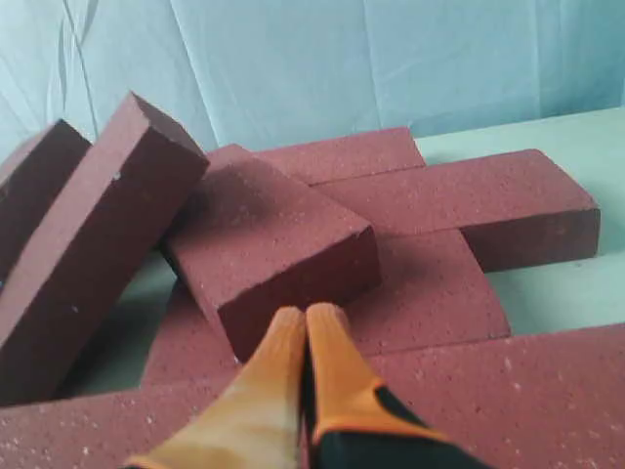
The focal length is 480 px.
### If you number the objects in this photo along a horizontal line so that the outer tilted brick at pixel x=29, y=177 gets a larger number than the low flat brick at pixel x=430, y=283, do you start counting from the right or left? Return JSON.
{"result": "right"}

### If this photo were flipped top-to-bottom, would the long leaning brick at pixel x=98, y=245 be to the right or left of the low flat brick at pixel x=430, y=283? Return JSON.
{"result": "left"}

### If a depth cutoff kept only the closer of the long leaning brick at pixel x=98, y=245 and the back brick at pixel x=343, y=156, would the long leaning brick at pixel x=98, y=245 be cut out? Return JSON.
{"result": "no"}

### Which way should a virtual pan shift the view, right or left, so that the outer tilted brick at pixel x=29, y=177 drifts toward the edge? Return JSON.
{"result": "right"}

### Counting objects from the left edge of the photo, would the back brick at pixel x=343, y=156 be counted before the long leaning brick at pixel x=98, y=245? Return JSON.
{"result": "no"}

